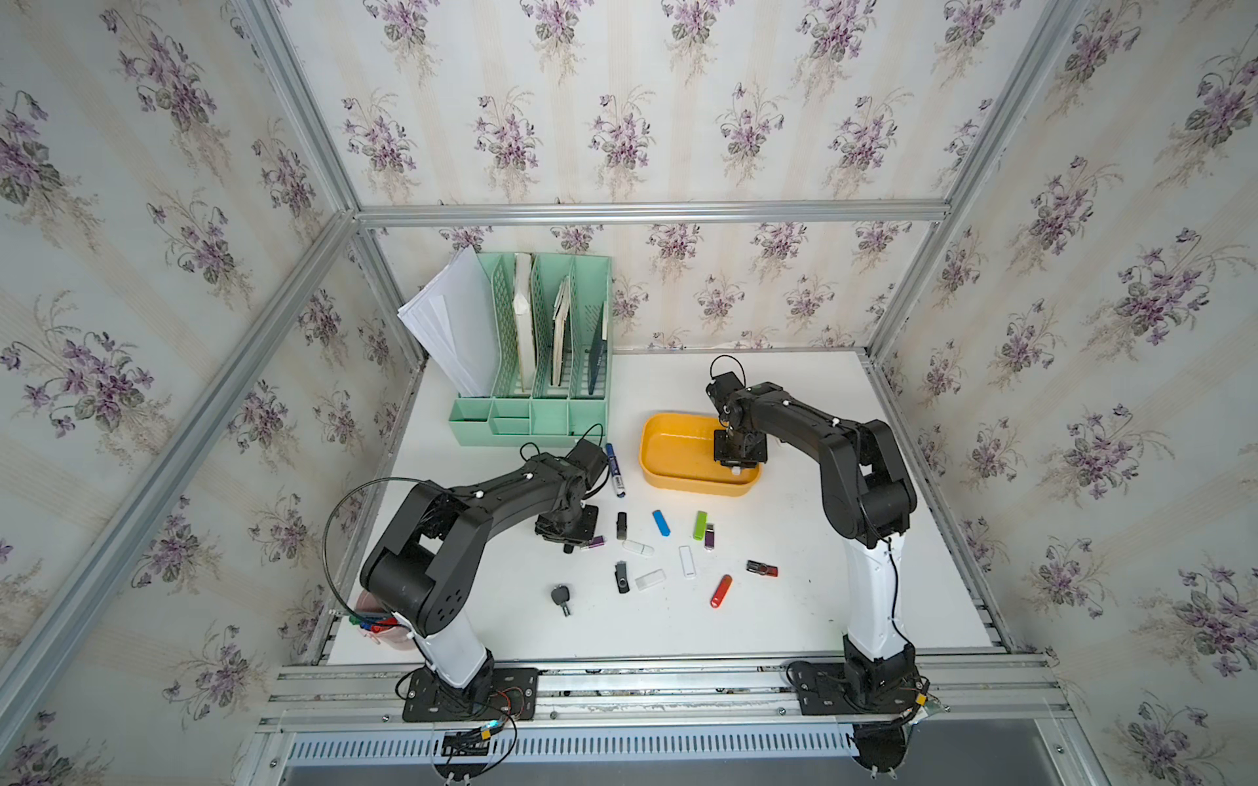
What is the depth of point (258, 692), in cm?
72.7
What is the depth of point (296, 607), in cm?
81.6
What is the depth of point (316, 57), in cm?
77.6
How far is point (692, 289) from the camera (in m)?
1.145
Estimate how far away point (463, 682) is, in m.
0.620
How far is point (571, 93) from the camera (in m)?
0.836
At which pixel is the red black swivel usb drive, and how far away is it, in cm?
(751, 566), 87.6 cm
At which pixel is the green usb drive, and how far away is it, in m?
(702, 518), 0.933 m
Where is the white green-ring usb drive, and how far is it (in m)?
(637, 547), 0.902 m
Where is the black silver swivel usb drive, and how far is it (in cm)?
(620, 570), 87.8 cm
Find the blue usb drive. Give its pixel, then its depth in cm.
(658, 515), 94.6 cm
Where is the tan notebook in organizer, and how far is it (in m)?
(561, 313), 1.007 m
